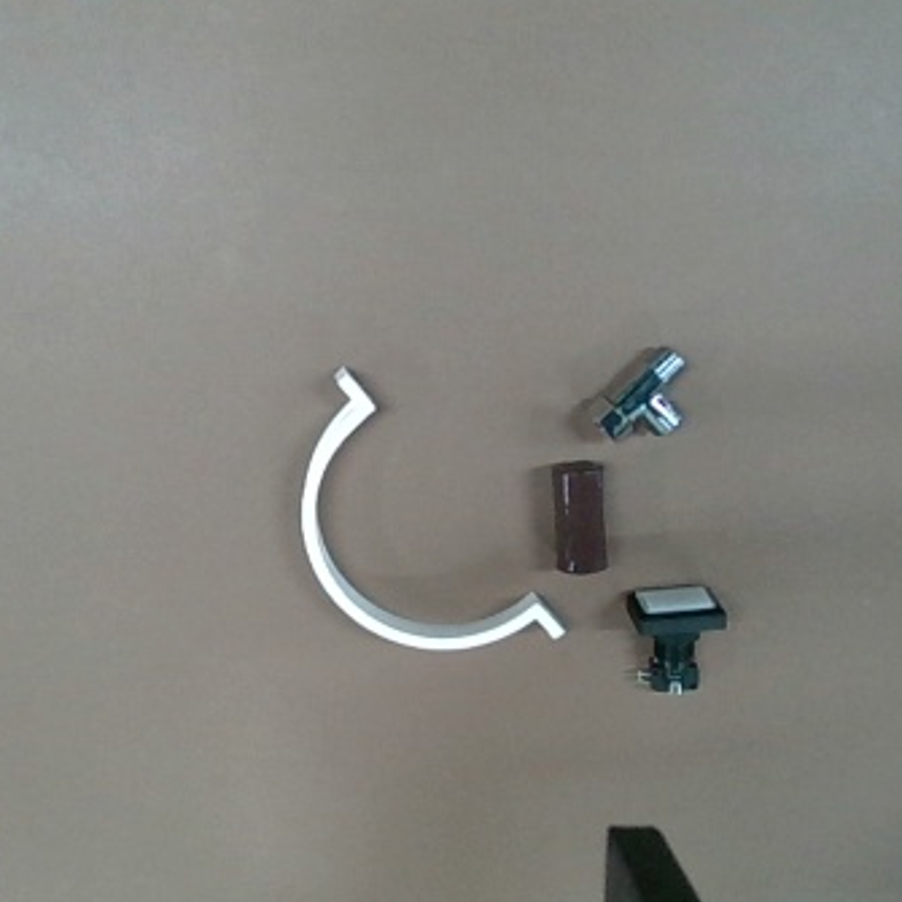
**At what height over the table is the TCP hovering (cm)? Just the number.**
45.2

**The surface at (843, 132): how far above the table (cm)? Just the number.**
0.0

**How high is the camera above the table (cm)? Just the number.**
59.9

